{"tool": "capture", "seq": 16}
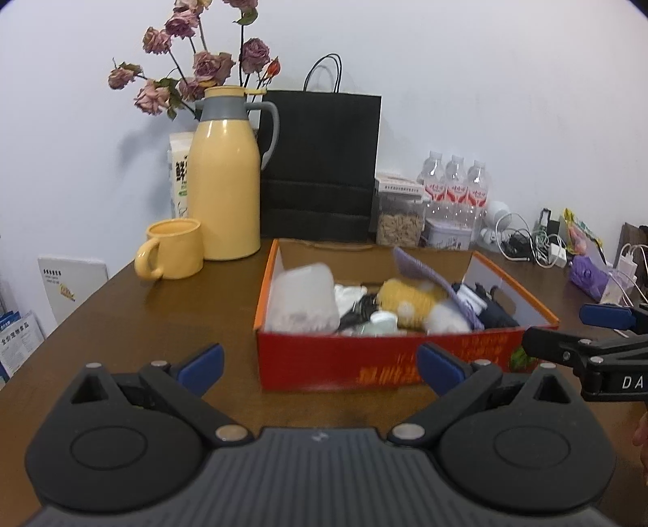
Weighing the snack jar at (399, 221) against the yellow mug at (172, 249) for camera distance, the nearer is the yellow mug.
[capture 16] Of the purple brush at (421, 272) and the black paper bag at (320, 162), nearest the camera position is the purple brush.
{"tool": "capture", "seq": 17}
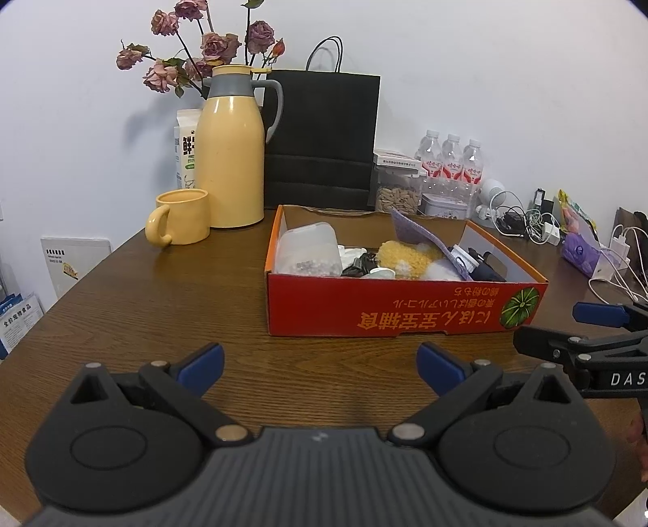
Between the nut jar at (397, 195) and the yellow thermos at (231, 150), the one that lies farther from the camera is the nut jar.
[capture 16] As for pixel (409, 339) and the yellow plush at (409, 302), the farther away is the yellow plush at (409, 302).
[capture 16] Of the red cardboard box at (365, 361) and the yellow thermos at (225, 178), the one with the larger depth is the yellow thermos.
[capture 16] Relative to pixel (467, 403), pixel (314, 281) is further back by 0.235 metres.
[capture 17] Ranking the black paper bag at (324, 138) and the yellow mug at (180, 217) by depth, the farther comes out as the black paper bag.
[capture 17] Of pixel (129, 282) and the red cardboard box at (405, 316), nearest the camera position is the red cardboard box at (405, 316).
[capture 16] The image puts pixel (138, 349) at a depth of 0.292 metres.
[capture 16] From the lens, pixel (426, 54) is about 0.579 metres away.
